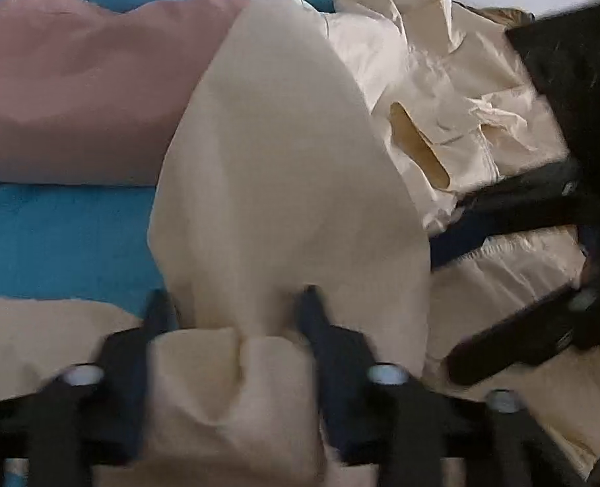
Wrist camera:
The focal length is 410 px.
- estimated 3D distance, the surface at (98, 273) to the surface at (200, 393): 15 cm
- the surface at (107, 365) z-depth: 8 cm
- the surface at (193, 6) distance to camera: 27 cm
